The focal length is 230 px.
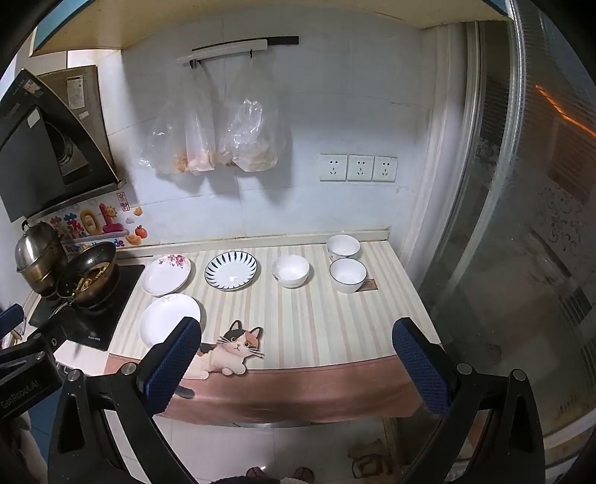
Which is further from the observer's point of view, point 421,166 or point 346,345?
point 421,166

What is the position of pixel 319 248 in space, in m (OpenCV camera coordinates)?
(0.080, -0.017, 0.821)

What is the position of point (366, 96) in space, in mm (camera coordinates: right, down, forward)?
(197, -443, 518)

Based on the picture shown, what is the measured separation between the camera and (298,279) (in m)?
0.647

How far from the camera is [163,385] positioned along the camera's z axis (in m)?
0.070

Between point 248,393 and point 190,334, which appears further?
point 248,393

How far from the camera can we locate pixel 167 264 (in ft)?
2.517

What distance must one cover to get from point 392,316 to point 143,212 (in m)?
0.900

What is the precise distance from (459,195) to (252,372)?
72.8 cm

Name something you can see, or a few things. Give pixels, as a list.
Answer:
- glass door [522,223]

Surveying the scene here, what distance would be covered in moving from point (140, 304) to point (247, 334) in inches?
15.58

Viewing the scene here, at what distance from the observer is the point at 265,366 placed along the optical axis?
19.29 inches

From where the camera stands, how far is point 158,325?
56.3cm

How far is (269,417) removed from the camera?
1.503 feet

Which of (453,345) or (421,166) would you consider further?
(421,166)

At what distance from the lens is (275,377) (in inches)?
18.41

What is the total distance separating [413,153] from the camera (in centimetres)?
63.6

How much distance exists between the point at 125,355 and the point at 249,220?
0.600 m
